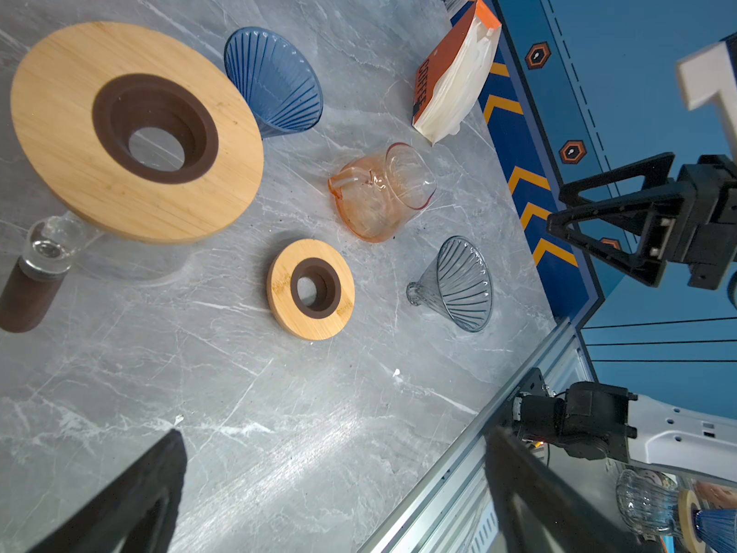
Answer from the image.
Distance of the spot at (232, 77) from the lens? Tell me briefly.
It's about 10.1 in away.
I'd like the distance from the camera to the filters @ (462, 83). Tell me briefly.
It's about 18.9 in away.
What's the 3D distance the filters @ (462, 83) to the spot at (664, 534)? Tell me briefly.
The distance is about 34.7 in.
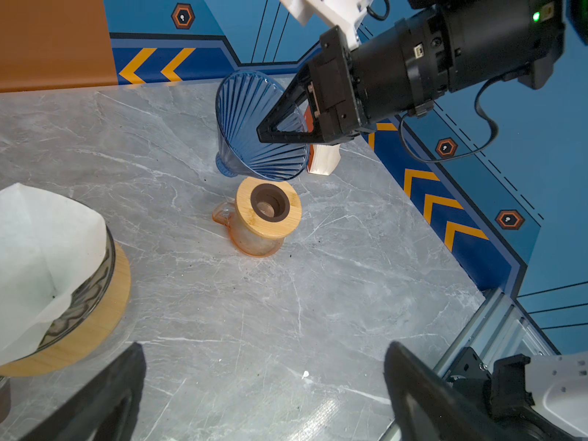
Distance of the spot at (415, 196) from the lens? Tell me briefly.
It's about 29.0 in away.
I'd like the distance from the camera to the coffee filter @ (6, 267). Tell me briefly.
It's about 6.5 in away.
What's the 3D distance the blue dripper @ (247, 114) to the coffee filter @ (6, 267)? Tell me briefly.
The distance is about 9.2 in.
